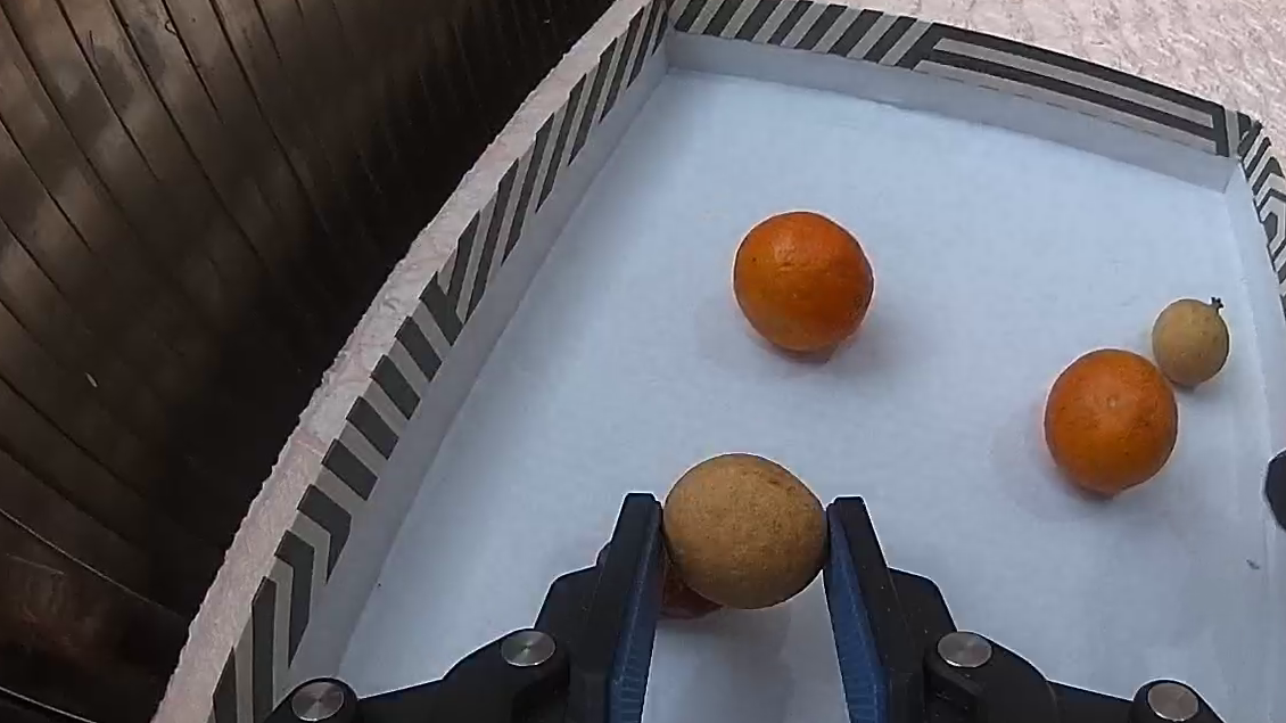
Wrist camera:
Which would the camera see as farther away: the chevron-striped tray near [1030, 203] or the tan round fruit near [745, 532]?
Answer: The chevron-striped tray is further.
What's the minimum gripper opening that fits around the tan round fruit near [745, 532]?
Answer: Roughly 1in.
